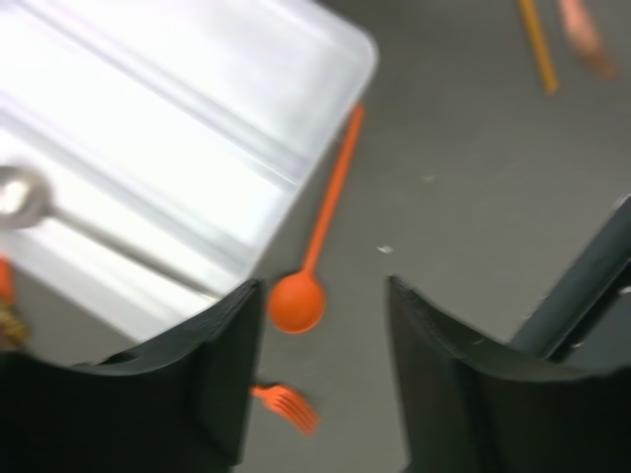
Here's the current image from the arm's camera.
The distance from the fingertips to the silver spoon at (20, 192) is 28 cm.
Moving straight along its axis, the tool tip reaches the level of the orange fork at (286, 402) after 2 cm.
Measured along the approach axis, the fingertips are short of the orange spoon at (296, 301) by 7 cm.
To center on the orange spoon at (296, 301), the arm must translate left.
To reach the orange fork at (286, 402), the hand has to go left.
